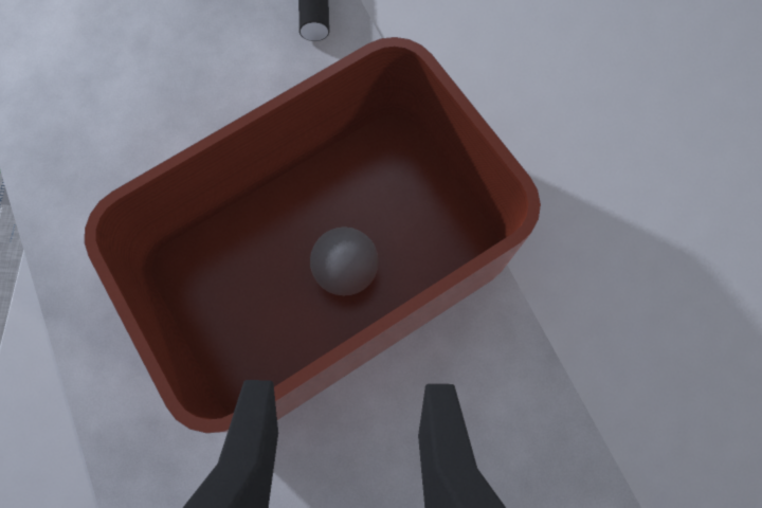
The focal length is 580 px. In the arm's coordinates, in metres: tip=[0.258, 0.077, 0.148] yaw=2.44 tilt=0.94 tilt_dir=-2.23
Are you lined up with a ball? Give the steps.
Ball: at (344, 260)
Going straight down, the gripper lands at: (369, 417)
Error right in the picture: about -0.014 m
Error up in the picture: about 0.083 m
Picture right, in the arm's axes = (cos(yaw), sin(yaw)) = (cos(2.44), sin(2.44)) = (-0.764, 0.645)
Picture up, in the arm's axes = (-sin(yaw), cos(yaw)) = (-0.645, -0.764)
Move = error right * picture right + error up * picture up = -0.014 * (-0.764, 0.645) + 0.083 * (-0.645, -0.764) = (-0.043, -0.072) m
Target = tip + move = (0.258, 0.077) + (-0.043, -0.072) = (0.215, 0.005) m
Distance to move = sqrt((-0.043)^2 + (-0.072)^2) = 0.084 m
Lined up (within 0.02 m)? 0.084 >= 0.02, so no
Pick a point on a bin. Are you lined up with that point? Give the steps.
Bin: at (264, 210)
Going straight down, the gripper lands at: (369, 417)
Error right in the picture: about -0.069 m
Error up in the picture: about 0.126 m
Picture right, in the arm's axes = (cos(yaw), sin(yaw)) = (cos(2.44), sin(2.44)) = (-0.764, 0.645)
Picture up, in the arm's axes = (-sin(yaw), cos(yaw)) = (-0.645, -0.764)
Move = error right * picture right + error up * picture up = -0.069 * (-0.764, 0.645) + 0.126 * (-0.645, -0.764) = (-0.029, -0.141) m
Target = tip + move = (0.258, 0.077) + (-0.029, -0.141) = (0.229, -0.064) m
Distance to move = sqrt((-0.029)^2 + (-0.141)^2) = 0.144 m
Lined up (within 0.02 m)? 0.144 >= 0.02, so no
